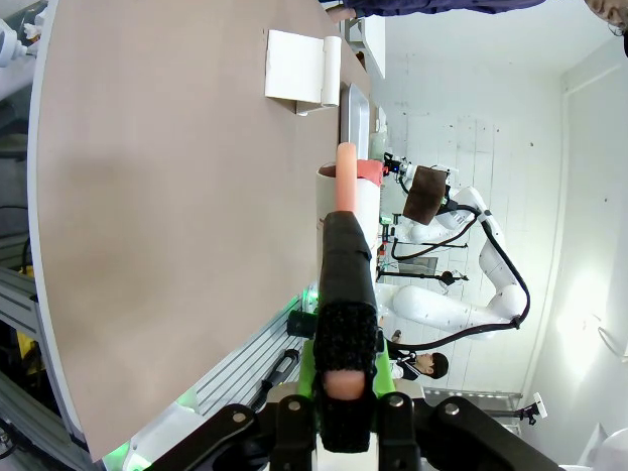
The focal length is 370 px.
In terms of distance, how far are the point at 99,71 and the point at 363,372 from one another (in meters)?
0.26

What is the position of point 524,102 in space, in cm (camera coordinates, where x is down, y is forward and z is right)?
(-141.4, 325.0, 221.6)

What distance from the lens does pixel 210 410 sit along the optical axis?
0.64 m

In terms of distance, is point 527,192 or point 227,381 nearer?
point 227,381

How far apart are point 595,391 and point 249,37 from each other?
3.05 m

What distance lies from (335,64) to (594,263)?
3023 millimetres

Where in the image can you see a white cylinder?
(366,222)

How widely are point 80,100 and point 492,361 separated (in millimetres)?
4468

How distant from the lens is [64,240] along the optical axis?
0.21 metres

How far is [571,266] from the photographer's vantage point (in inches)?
114.71

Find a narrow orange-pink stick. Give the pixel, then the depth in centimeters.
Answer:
[345, 175], 19.2 centimeters

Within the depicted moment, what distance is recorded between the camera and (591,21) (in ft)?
5.93

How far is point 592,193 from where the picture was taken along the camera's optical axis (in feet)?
8.26

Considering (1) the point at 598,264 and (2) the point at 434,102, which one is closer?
(1) the point at 598,264

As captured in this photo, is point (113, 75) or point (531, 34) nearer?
point (113, 75)

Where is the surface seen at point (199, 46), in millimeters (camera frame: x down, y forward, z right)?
(-192, 327, -117)

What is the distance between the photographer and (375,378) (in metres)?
0.11

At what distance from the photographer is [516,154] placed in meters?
3.37

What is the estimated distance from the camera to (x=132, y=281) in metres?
0.28
